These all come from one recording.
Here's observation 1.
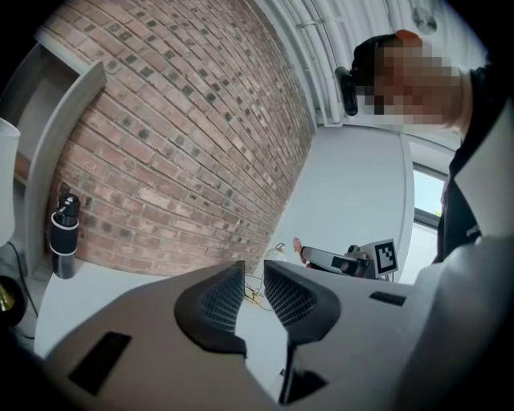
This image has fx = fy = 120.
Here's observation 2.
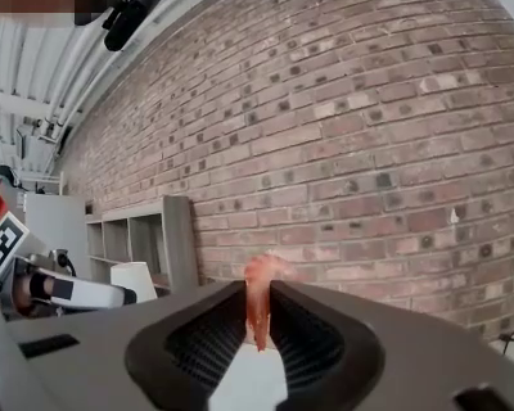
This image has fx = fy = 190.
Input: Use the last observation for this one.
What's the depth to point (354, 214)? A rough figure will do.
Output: 497 millimetres.
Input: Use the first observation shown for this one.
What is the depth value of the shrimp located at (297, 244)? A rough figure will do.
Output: 246 millimetres.
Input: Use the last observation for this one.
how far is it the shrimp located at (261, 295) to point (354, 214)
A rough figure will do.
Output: 468 millimetres.
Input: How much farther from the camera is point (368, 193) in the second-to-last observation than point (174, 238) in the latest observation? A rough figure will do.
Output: 242 millimetres.
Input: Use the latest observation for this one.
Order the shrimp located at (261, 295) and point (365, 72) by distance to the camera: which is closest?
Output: The shrimp located at (261, 295).
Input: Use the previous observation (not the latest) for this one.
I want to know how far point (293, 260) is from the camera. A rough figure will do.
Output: 1016 millimetres.
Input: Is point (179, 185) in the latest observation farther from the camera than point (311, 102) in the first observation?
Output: Nope.
